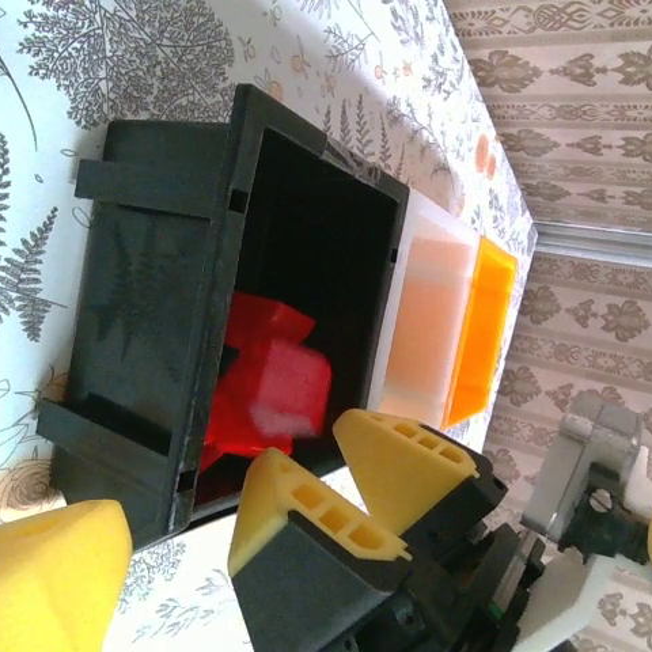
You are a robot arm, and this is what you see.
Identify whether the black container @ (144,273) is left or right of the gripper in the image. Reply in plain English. Left, that's it.
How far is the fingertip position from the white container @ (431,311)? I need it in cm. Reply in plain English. The fingertips are 27.4 centimeters from the white container @ (431,311).
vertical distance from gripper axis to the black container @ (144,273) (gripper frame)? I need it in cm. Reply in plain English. About 0.9 centimeters up.
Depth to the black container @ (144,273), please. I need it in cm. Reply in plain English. It's 18.1 centimeters away.
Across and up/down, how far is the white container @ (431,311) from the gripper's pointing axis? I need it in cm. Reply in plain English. To center the white container @ (431,311) on the tool axis, the gripper moves 3.2 centimeters right and 7.7 centimeters down.
